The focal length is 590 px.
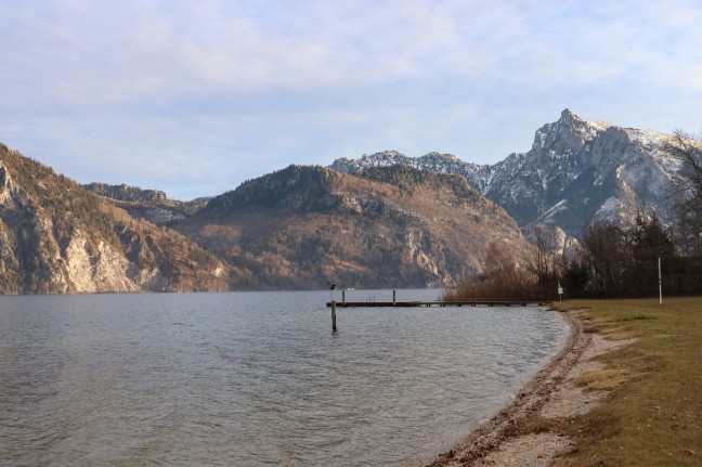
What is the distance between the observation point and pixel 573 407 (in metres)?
24.5

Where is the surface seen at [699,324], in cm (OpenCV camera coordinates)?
(2589, 676, 4378)

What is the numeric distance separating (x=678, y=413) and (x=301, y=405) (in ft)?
61.7

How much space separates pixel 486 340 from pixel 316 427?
37.6 m

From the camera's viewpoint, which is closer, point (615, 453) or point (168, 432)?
point (615, 453)

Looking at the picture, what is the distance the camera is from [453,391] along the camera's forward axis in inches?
1324

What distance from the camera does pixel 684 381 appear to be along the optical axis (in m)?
23.6

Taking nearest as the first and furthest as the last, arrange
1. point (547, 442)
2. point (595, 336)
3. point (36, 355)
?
point (547, 442)
point (595, 336)
point (36, 355)

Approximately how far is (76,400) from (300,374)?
1501 cm

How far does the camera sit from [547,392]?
29.8 m

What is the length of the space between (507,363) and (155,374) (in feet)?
89.2

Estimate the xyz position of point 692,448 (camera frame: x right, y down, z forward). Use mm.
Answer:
(8993, 5644, 15500)

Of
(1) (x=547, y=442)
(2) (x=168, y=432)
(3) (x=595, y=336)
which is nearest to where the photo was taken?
(1) (x=547, y=442)

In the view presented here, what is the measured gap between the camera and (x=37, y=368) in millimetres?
50688

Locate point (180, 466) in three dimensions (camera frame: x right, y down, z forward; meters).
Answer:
(-6.38, 8.71, 22.03)

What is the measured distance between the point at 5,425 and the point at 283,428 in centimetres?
1435

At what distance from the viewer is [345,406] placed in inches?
1226

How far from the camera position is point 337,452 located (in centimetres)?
2308

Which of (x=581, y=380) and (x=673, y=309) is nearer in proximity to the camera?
(x=581, y=380)

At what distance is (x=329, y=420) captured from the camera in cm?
2827

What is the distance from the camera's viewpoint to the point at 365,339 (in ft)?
230

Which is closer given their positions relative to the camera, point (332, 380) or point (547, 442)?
point (547, 442)

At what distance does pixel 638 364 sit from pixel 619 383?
13.5ft
